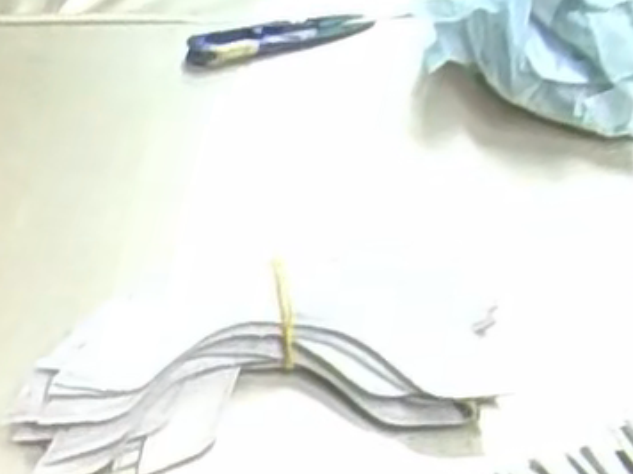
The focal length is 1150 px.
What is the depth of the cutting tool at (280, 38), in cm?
59.4
